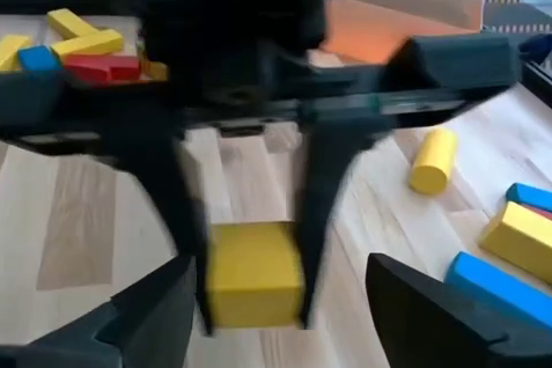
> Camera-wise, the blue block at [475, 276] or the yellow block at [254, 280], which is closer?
The yellow block is the nearer one.
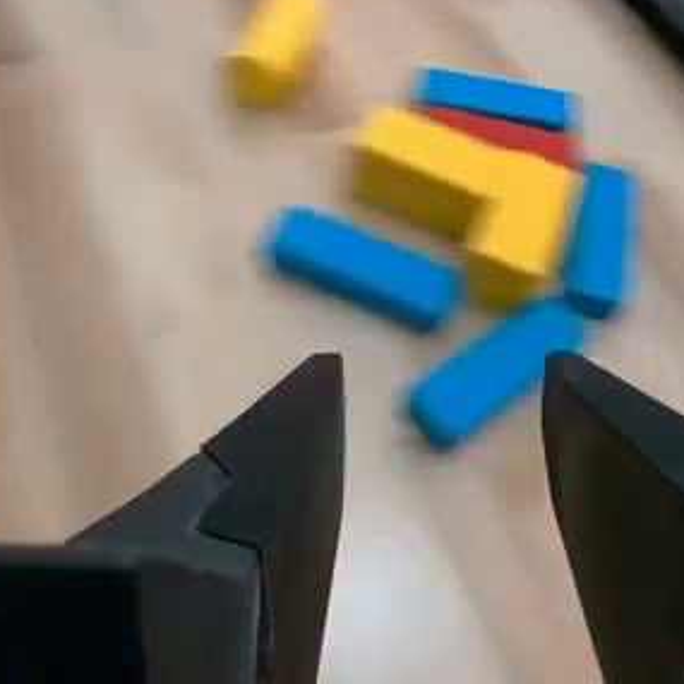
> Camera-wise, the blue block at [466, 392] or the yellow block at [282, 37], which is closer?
The blue block is the nearer one.
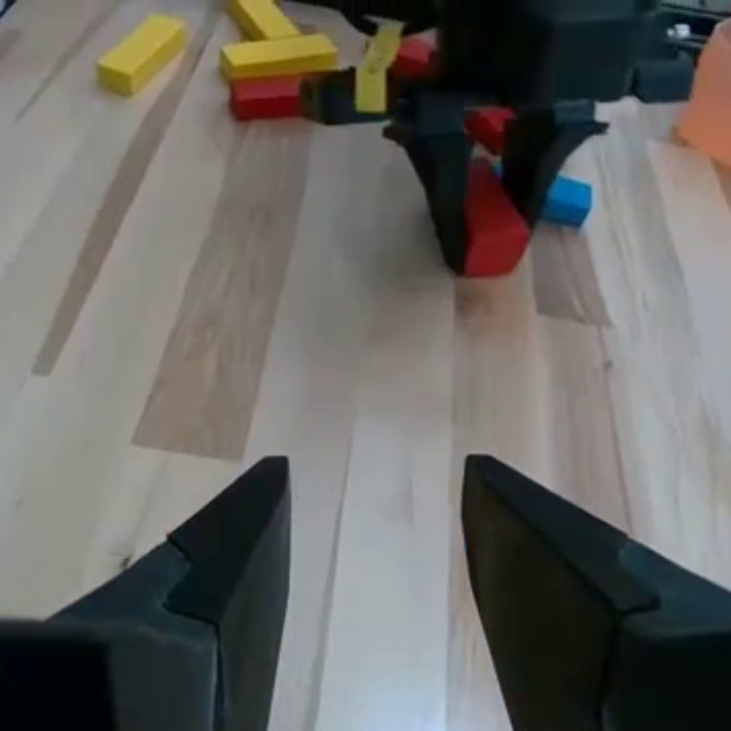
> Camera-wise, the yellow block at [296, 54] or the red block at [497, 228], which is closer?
The red block is the nearer one.
